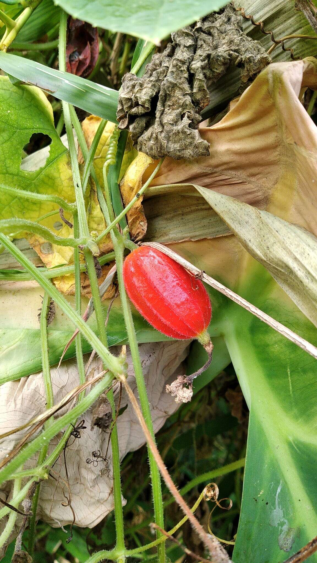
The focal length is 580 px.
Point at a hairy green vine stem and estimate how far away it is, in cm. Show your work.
Pixel: (94, 287)
Edge pixels: (62, 12), (122, 548)
Size in pixels = √((122 - 62)² + (548 - 12)²) = 539 px
Actual size ≈ 23.4 cm
Depth = focal length · actual size / size in pixels = 580 · 23.4 / 539 = 25.2 cm
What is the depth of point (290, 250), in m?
0.22
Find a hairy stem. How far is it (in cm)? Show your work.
Pixel: (112, 402)
Edge pixels: (89, 254), (123, 549)
Size in pixels = √((123 - 89)² + (549 - 254)²) = 297 px
Actual size ≈ 12.6 cm
Depth = focal length · actual size / size in pixels = 580 · 12.6 / 297 = 24.6 cm
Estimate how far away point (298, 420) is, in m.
0.25
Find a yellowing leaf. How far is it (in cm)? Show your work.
Pixel: (132, 190)
Edge pixels: (133, 239), (139, 152)
Size in pixels = √((139 - 133)² + (239 - 152)²) = 87 px
Actual size ≈ 4.0 cm
Depth = focal length · actual size / size in pixels = 580 · 4.0 / 87 = 26.7 cm
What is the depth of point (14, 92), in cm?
27.1
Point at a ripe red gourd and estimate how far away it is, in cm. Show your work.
Pixel: (169, 298)
Edge pixels: (134, 250), (211, 359)
Size in pixels = √((211 - 134)² + (359 - 250)²) = 133 px
Actual size ≈ 5.5 cm
Depth = focal length · actual size / size in pixels = 580 · 5.5 / 133 = 24.0 cm
